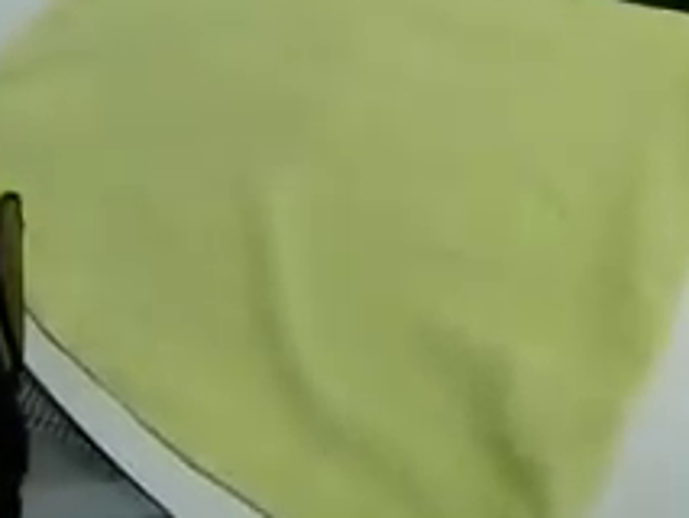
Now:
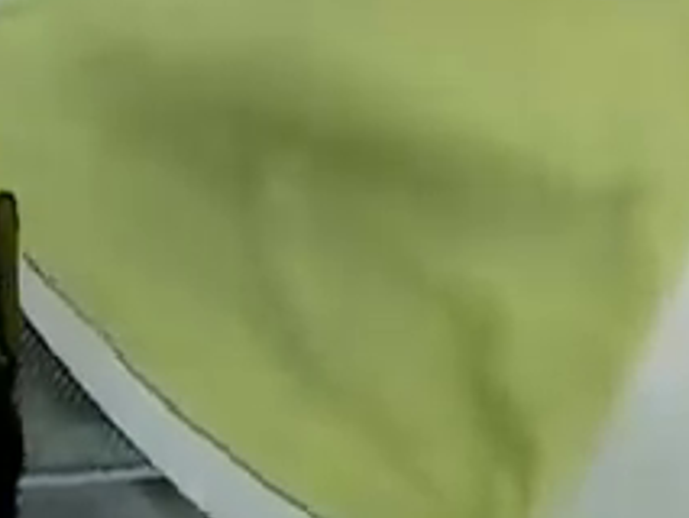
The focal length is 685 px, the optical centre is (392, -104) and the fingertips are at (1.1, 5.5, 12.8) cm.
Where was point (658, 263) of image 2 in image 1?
[652, 308]
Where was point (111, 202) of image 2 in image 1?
[111, 256]
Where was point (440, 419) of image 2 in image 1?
[449, 452]
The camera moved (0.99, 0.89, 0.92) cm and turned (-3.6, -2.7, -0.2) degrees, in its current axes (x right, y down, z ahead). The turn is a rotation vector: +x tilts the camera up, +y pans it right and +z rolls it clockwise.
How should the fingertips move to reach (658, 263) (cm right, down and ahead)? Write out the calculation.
Same point in image 1: (652, 308)
Lens distortion: too large to triangulate
Estimated depth ~ 16.3 cm
Right of the camera ~ 7.5 cm
Down from the camera ~ 10.3 cm
Offset = (right, down, depth) - fingertips = (7.5, 10.3, 16.3) - (1.1, 5.5, 12.8) = (6.4, 4.8, 3.5) cm
Between the fingers? no
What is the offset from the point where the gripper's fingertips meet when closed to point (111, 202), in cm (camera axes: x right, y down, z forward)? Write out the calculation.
Same point in image 1: (111, 256)
Lens distortion: too large to triangulate
Estimated depth ~ 22.8 cm
Right of the camera ~ -10.7 cm
Down from the camera ~ 11.7 cm
Offset = (right, down, depth) - fingertips = (-10.7, 11.7, 22.8) - (1.1, 5.5, 12.8) = (-11.8, 6.2, 10.0) cm
Between the fingers? no
